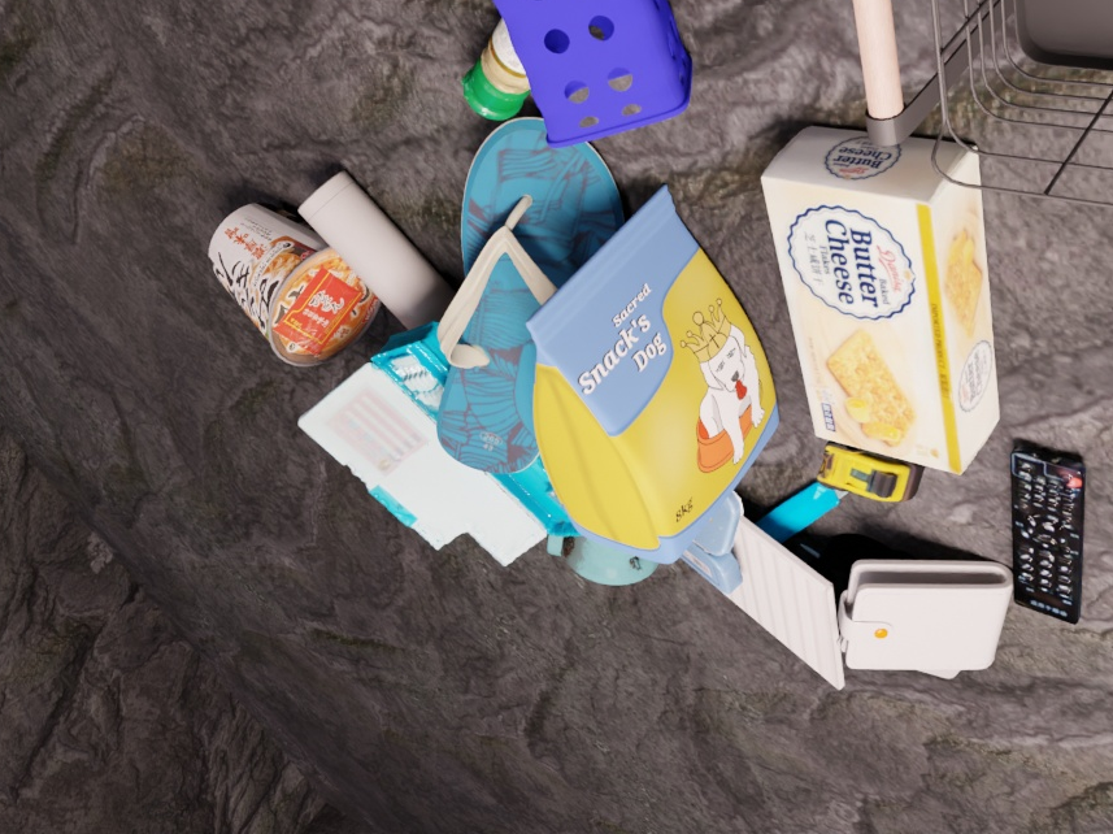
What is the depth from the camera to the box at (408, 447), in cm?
100.2
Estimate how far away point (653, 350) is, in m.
0.752
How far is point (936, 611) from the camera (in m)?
0.856
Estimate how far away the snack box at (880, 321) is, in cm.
70.0
